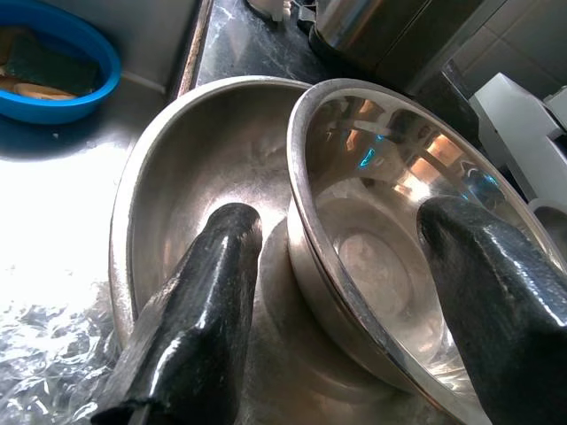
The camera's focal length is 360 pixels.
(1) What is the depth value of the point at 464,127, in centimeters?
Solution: ~36.0 cm
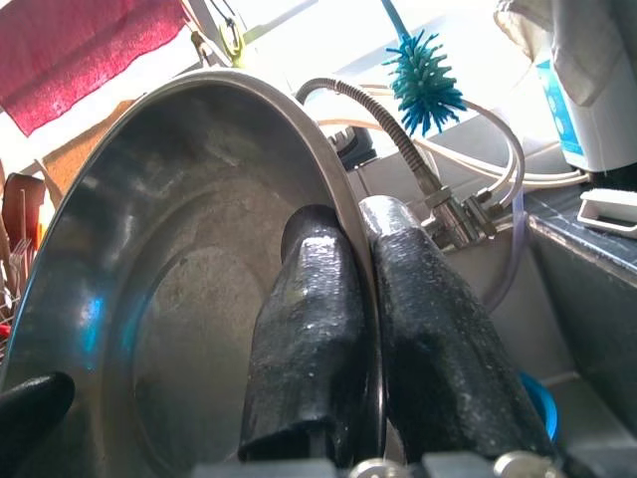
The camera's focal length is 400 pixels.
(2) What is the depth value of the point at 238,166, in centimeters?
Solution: ~16.2 cm
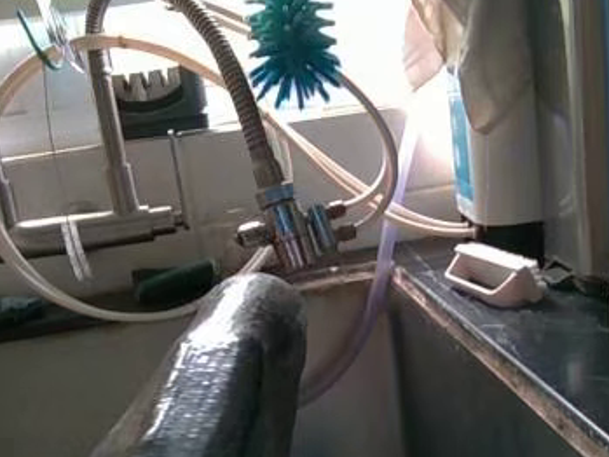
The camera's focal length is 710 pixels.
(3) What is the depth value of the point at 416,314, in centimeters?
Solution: ~47.6 cm
